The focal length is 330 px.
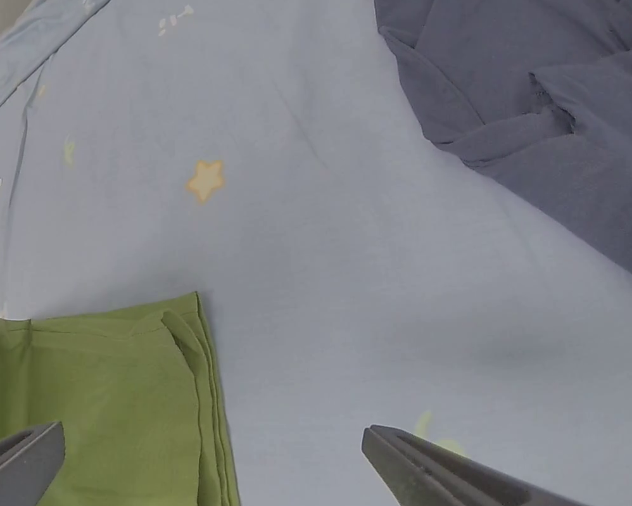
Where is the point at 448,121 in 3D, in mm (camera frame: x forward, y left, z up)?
(187, -79, 74)

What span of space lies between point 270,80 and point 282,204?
11.0cm

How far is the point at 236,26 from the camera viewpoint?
27.5 centimetres

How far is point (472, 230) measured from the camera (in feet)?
0.584

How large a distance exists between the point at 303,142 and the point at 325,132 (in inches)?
0.63

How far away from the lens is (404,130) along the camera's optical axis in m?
0.204

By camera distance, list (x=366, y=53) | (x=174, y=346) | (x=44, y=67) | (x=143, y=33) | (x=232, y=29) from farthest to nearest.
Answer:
(x=44, y=67) → (x=143, y=33) → (x=232, y=29) → (x=366, y=53) → (x=174, y=346)

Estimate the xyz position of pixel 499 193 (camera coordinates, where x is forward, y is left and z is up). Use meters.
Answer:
(0.179, -0.102, 0.032)

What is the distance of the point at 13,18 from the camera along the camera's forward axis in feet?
2.447

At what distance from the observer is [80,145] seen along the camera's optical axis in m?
0.303

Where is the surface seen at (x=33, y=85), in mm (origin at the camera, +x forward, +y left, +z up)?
(423, 497, 334)

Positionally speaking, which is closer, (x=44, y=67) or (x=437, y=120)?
(x=437, y=120)

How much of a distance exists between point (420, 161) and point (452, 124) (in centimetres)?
2.8

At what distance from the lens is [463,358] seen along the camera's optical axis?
0.531 ft

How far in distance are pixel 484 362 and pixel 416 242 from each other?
0.230 ft

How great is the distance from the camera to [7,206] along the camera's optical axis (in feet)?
1.086

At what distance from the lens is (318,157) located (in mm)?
214

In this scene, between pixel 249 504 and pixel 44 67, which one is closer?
pixel 249 504

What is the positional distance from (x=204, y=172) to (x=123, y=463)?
0.760ft

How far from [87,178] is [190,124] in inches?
5.32

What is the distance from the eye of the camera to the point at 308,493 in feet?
0.515

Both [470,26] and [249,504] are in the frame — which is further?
[470,26]

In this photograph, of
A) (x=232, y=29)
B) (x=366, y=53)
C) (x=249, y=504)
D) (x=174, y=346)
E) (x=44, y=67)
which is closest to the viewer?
(x=249, y=504)
